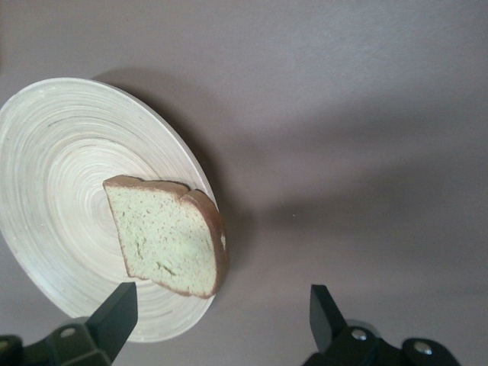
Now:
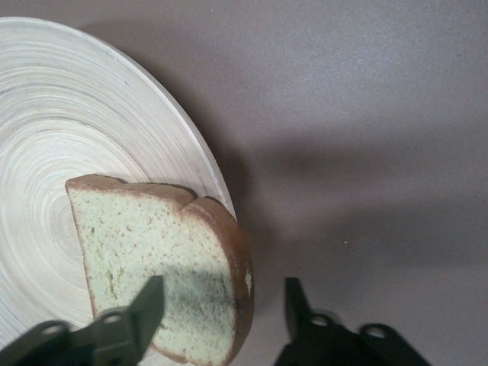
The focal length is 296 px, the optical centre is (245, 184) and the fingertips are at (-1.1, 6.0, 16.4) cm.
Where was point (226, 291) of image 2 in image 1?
[209, 246]
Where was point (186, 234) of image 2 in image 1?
[184, 213]
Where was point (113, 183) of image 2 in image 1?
[135, 181]
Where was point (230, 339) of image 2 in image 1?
[214, 276]
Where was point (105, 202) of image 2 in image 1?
[131, 195]
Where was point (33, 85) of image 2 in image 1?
[77, 117]
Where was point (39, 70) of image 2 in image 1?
[81, 108]
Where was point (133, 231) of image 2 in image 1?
[151, 213]
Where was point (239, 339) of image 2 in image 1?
[219, 276]
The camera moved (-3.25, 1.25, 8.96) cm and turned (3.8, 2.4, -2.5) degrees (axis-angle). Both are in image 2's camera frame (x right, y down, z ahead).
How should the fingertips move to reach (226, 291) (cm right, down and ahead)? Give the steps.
In image 1: (209, 246)
Lens distortion: small
With the camera's turn undone = (209, 246) rotated by (-3.8, -2.4, 2.5) degrees = (192, 265)
Parallax in x = 192 - 226 = -34 px
Pixels from centre = 192 - 245 = -53 px
Depth = (focal length * move right - pixels from centre * move ahead) / parallax = (296 * (-3.25) - (-53) * 8.96) / (-34) = (-962 - (-474.88)) / (-34) = -487.12 / (-34) = 14.3 cm
Right of the camera = (x - centre x) * depth / focal length = (226 - 245) * 14.3 / 296 = -0.9 cm
Down from the camera = (y - centre y) * depth / focal length = (291 - 184) * 14.3 / 296 = 5.2 cm
From the fingertips = (right, down, depth) - fingertips = (-0.9, 5.2, 14.3) - (-1.1, 6.0, 16.4) = (0.2, -0.8, -2.1) cm
Would closing now pinch that exact spot? maybe
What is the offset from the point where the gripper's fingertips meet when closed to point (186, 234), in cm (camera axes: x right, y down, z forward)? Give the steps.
In image 1: (184, 213)
Lens distortion: small
With the camera's turn undone = (184, 213) rotated by (-3.8, -2.4, 2.5) degrees = (169, 230)
Parallax in x = 169 - 186 = -17 px
Pixels from centre = 169 - 245 = -76 px
Depth = (focal length * move right - pixels from centre * move ahead) / parallax = (296 * (-3.25) - (-76) * 8.96) / (-17) = (-962 - (-680.96)) / (-17) = -281.04 / (-17) = 16.5 cm
Right of the camera = (x - centre x) * depth / focal length = (186 - 245) * 16.5 / 296 = -3.3 cm
Down from the camera = (y - centre y) * depth / focal length = (234 - 184) * 16.5 / 296 = 2.8 cm
From the fingertips = (right, down, depth) - fingertips = (-3.3, 2.8, 16.5) - (-1.1, 6.0, 16.4) = (-2.2, -3.2, 0.1) cm
Would closing now pinch that exact spot? no
